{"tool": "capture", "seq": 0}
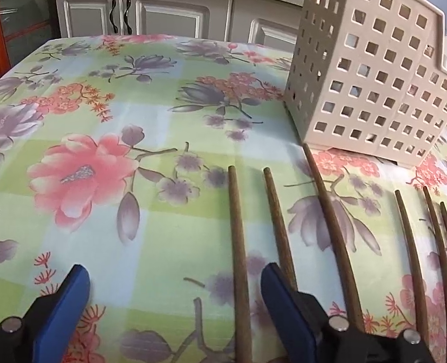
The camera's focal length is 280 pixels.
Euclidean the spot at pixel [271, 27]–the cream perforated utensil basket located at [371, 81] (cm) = 56.5
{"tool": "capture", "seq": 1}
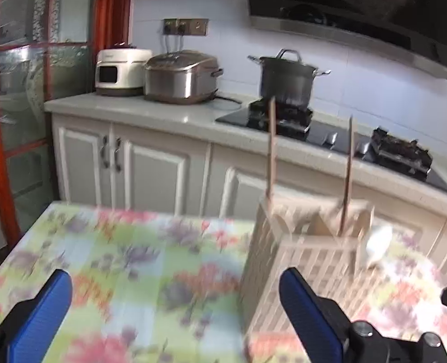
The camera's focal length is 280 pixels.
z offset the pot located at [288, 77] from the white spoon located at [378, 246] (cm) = 58.1
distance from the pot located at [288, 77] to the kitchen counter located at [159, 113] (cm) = 44.3
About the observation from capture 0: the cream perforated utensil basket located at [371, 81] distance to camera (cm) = 17.4
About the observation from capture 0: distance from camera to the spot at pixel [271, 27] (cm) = 63.7
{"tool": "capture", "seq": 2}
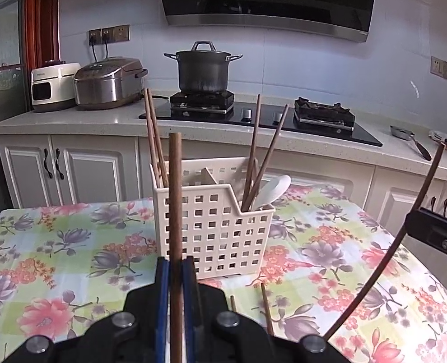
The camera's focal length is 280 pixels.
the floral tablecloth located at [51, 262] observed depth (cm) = 36.0
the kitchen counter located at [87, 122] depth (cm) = 85.1
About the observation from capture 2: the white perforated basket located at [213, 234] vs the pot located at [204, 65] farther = pot
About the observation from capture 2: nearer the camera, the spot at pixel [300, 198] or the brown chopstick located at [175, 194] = brown chopstick located at [175, 194]
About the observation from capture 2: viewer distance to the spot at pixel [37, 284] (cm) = 31.1
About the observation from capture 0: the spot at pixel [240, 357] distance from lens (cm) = 10.7
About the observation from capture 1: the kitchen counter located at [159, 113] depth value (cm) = 88.4
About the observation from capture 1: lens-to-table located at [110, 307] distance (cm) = 29.2
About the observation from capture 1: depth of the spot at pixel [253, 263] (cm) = 29.6
